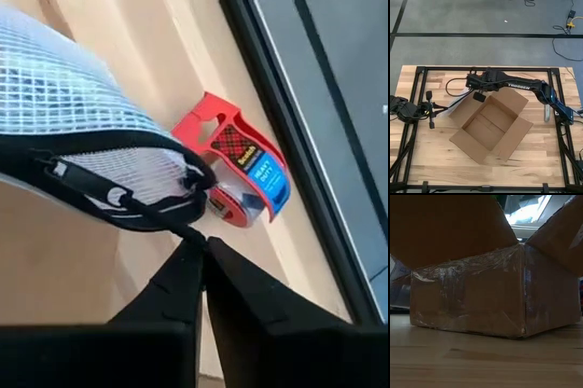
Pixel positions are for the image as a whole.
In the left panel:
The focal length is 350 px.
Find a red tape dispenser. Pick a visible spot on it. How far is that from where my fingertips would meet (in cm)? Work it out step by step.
Where the fingertips would meet: at (204, 253), depth: about 10.9 cm
Red tape dispenser: at (242, 173), depth: about 24.5 cm
Ahead = object depth - fingertip depth = 24.5 - 10.9 = 13.6 cm
Right of the fingertips: about 4.0 cm
Down from the fingertips: about -3.2 cm
Total distance = sqrt(ahead^2 + right^2 + down^2) = sqrt(13.6^2 + 4.0^2 + (-3.2)^2) = 14.5 cm
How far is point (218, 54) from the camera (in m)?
0.313
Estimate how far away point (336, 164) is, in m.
1.470
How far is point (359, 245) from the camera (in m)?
1.515
